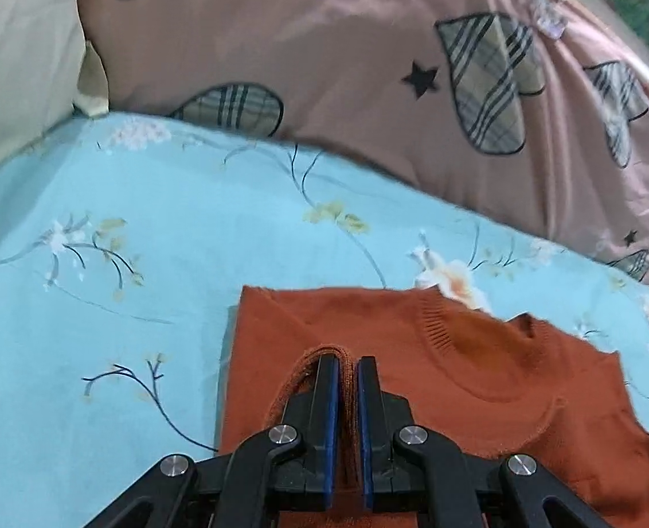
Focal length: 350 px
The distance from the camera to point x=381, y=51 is 33.7 cm.
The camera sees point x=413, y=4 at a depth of 30.1 cm.
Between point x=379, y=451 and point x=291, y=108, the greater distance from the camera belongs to point x=291, y=108.
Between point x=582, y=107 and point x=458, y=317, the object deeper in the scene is point x=582, y=107.
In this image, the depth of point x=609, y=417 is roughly 26.2 cm.
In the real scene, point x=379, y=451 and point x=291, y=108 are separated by 39.4 cm, point to point.
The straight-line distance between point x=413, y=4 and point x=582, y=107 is 30.8 cm.
